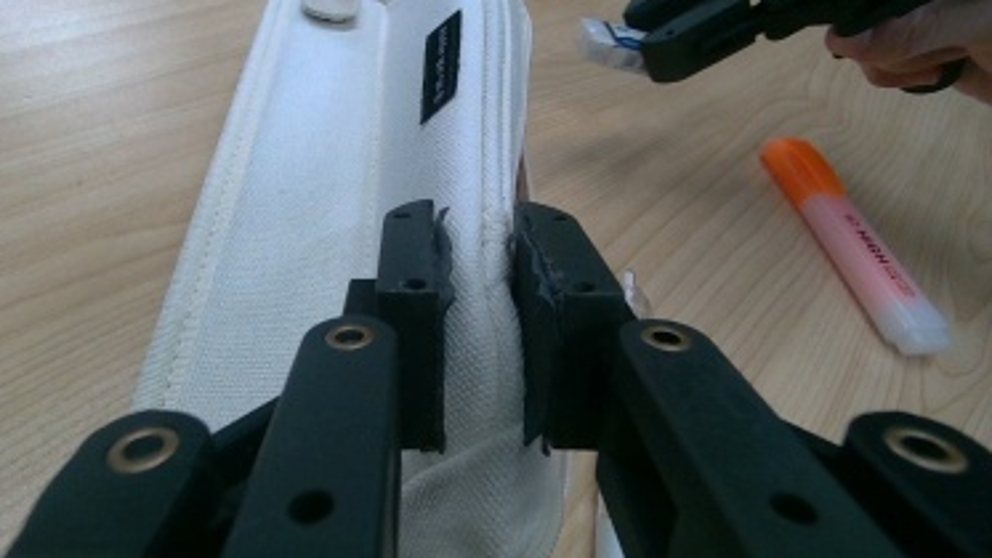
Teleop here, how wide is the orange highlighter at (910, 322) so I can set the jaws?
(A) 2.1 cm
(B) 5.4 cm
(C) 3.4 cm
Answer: A
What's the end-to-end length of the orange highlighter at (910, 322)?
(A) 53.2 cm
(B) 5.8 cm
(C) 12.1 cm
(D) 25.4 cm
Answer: C
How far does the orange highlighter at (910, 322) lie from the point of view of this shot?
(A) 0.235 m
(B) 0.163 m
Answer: A
